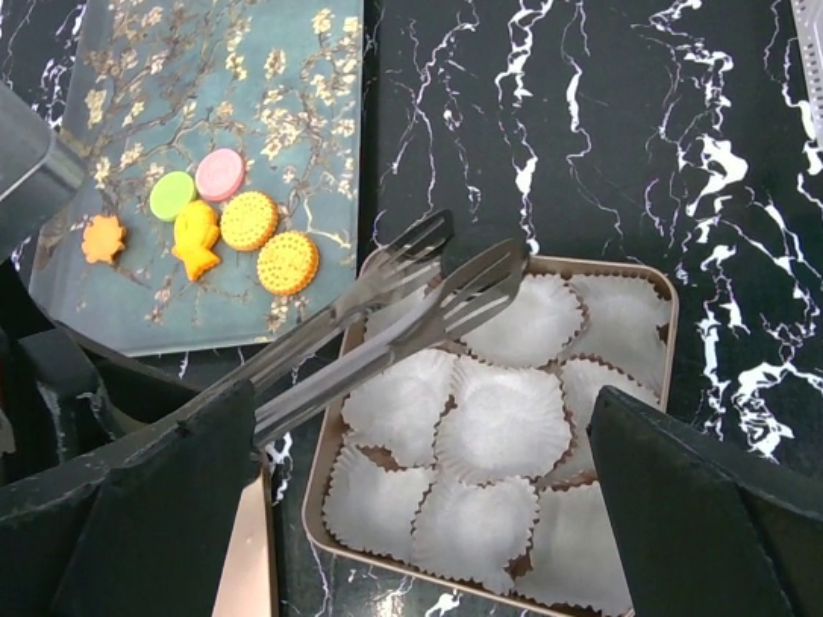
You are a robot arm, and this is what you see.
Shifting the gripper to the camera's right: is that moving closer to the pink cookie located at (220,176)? No
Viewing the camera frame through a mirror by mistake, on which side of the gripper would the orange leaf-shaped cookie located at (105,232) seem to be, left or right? Right
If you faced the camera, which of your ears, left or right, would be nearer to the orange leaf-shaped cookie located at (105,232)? Right
